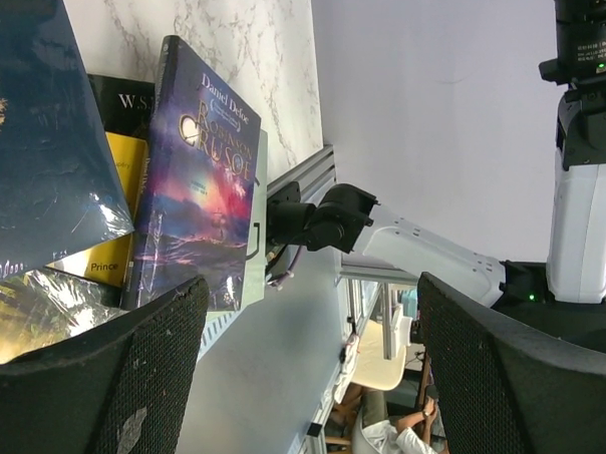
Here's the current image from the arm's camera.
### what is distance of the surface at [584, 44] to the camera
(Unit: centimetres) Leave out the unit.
31.9

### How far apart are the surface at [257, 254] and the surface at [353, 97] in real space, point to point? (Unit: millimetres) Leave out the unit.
426

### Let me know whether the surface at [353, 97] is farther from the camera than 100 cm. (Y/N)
N

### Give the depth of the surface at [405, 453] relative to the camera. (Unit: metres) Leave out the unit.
2.467

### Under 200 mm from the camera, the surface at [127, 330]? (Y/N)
Y

